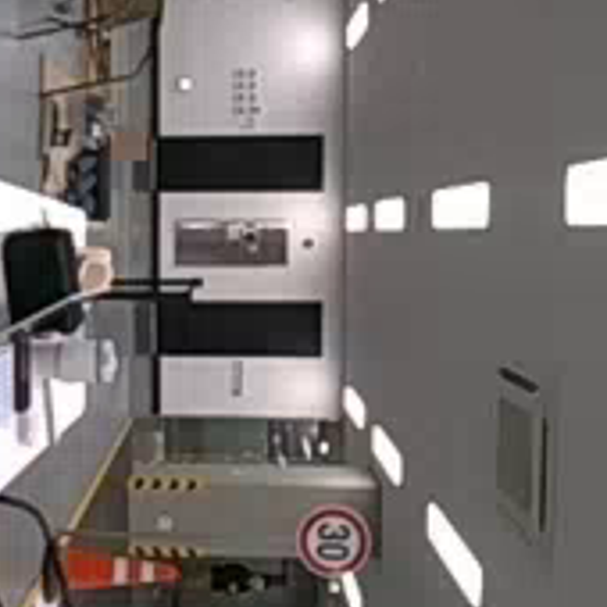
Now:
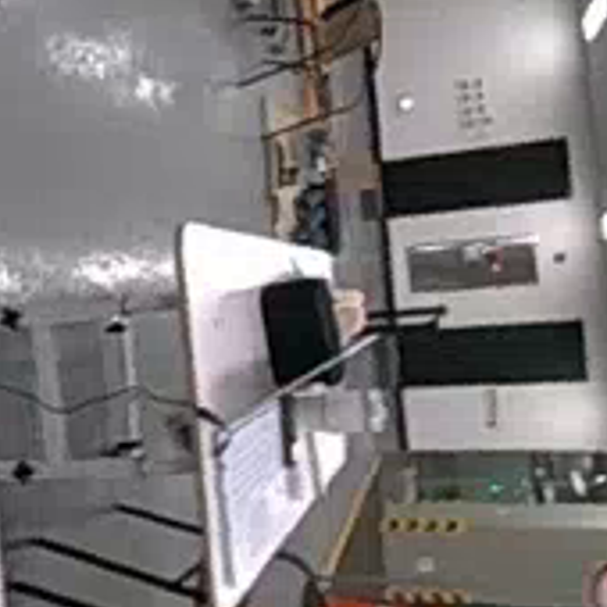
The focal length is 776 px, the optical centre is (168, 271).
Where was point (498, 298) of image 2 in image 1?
[251, 276]
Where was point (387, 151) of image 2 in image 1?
[163, 127]
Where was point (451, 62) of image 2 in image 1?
[229, 50]
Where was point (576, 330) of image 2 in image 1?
[315, 310]
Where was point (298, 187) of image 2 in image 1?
[71, 149]
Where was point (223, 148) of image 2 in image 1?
out of view
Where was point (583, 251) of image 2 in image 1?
[328, 240]
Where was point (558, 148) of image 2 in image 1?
[316, 143]
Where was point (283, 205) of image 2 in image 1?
[54, 165]
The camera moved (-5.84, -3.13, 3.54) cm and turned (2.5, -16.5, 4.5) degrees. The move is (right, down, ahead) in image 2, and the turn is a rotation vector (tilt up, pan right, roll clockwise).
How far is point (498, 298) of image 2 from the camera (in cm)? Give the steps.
In image 1: (251, 276)
Lens distortion: small
With the camera's turn undone = (251, 276) rotated by (-2.5, 16.5, -4.5) degrees = (493, 295)
Shift in x = 493 - 498 = -5 px, too small to triangulate
Depth by eye ≈ 894.0 cm
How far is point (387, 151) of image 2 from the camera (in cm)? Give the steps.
In image 1: (163, 127)
Lens distortion: small
With the camera's turn undone = (163, 127) rotated by (-2.5, 16.5, -4.5) degrees = (381, 149)
Shift in x = 381 - 387 = -6 px, too small to triangulate
Depth by eye ≈ 916.8 cm
